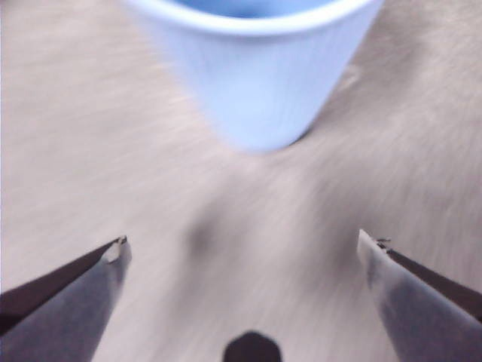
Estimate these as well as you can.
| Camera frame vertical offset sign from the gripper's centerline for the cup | up |
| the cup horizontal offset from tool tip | 4 mm to the right |
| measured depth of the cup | 82 mm |
